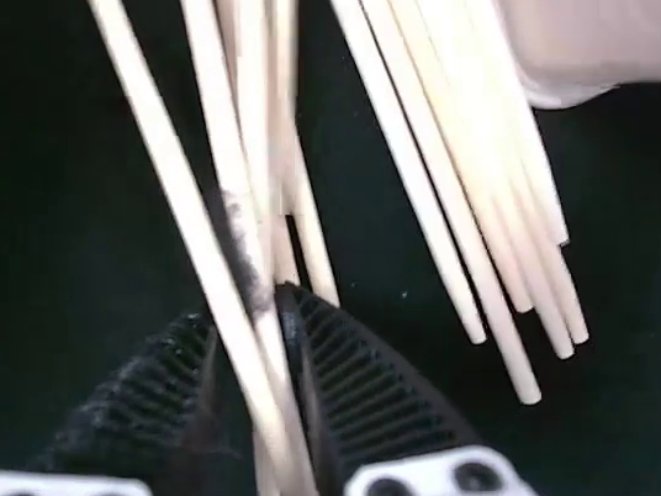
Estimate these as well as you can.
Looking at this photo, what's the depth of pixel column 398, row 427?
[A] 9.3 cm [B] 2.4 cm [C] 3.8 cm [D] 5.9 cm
A
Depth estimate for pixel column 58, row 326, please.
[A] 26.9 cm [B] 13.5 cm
B
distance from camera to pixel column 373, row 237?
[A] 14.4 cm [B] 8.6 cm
A
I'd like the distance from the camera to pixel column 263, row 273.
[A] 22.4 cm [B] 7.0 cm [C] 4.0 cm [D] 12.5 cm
D
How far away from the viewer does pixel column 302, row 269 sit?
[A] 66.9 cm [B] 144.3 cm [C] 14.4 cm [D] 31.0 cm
C
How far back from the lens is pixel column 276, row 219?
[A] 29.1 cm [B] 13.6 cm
B
